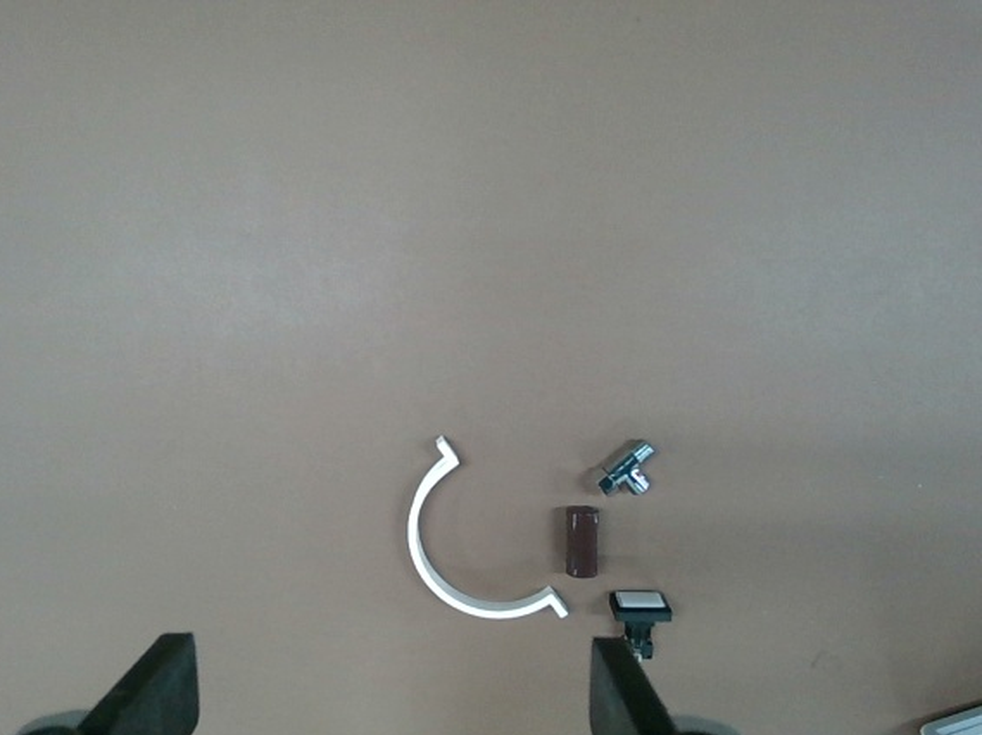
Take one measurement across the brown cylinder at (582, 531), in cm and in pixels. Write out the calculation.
Real size ≈ 6.5 cm
Endpoints: (582, 506), (582, 577)
Size in the image = 577 - 506 = 71 px
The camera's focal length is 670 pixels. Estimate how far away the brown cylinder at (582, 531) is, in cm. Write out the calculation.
Depth = focal length * real size / size in the image = 670 * 6.5 / 71 = 61.3 cm
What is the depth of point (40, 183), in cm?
62.3
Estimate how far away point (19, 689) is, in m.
0.683
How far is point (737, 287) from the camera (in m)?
0.595
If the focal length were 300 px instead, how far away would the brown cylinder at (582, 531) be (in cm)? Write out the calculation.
Depth = focal length * real size / size in the image = 300 * 6.5 / 71 = 27.5 cm
